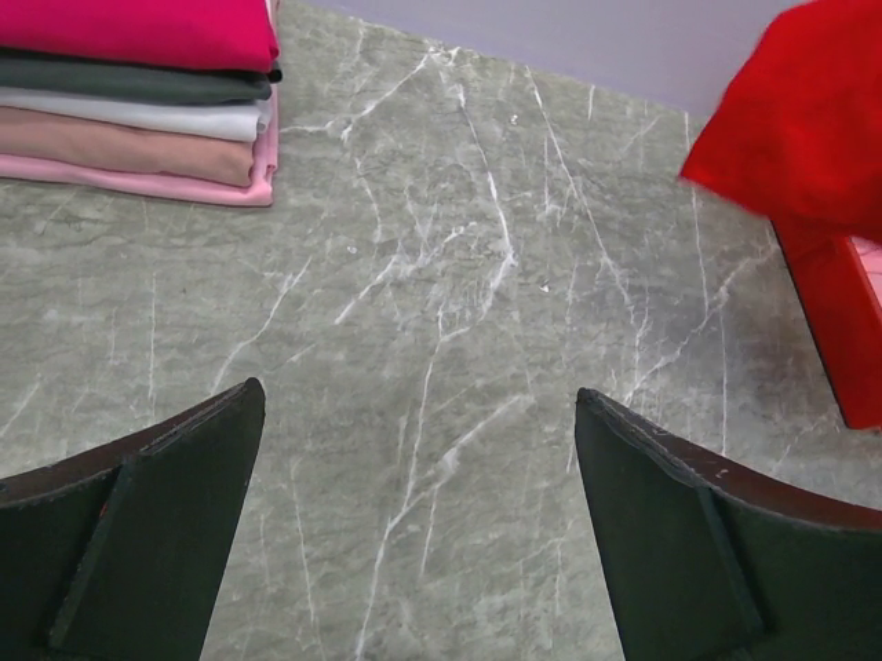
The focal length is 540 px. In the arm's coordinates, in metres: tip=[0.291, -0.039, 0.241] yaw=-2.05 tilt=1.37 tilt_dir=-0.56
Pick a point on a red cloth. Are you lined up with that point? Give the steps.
Red cloth: at (160, 33)
Where the gripper would land if lowered straight down: (297, 513)
Offset right in the picture ≈ -0.126 m
Offset up in the picture ≈ 0.238 m
Picture right, in the arm's axes = (cos(yaw), sin(yaw)) = (cos(-2.05), sin(-2.05)) = (-0.461, -0.887)
Picture up, in the arm's axes = (-sin(yaw), cos(yaw)) = (0.887, -0.461)
Move = offset right × picture right + offset up × picture up = -0.126 × (-0.461, -0.887) + 0.238 × (0.887, -0.461) = (0.269, 0.002) m
Goal = tip + move = (0.291, -0.039) + (0.269, 0.002) = (0.560, -0.037) m
Length of the move = √(0.269² + 0.002²) = 0.269 m
Lined up (within 0.02 m)? 0.269 ≥ 0.02, so no
